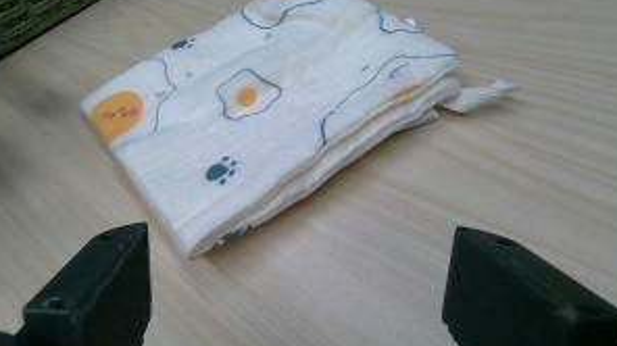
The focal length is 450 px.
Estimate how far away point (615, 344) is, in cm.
6.4
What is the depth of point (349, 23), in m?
0.228
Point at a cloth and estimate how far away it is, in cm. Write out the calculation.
Location: (236, 117)
Opposite edges: (135, 182), (400, 21)
Apparent span = sqrt((400 - 135)^2 + (182 - 21)^2) = 310 px
True span ≈ 14.8 cm
Distance = focal length * true span / apparent span = 450 * 14.8 / 310 = 21.5 cm
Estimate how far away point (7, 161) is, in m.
0.262
